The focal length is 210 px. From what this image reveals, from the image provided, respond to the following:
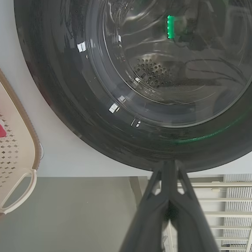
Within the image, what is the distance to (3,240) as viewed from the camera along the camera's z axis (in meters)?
0.597

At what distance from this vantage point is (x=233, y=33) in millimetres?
356

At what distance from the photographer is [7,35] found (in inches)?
17.49

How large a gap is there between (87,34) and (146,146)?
24.5 cm

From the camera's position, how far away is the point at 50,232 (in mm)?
792

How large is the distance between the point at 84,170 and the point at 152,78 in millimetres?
266

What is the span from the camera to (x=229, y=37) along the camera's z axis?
36.3 cm

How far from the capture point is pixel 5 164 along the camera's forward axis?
0.532m

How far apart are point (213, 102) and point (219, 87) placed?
3.3 centimetres

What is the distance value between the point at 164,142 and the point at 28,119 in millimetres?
293

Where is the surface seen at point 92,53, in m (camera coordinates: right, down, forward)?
(-0.059, -0.134, 0.429)

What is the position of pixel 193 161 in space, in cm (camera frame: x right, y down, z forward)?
(14.9, 7.9, 44.3)

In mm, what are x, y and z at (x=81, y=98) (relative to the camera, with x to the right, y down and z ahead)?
(-81, -52, 436)

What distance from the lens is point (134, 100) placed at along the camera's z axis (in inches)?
18.36

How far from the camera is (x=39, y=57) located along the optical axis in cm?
41.3

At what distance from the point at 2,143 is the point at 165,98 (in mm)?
370

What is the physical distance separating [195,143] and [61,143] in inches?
11.80

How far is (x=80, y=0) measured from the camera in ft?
1.260
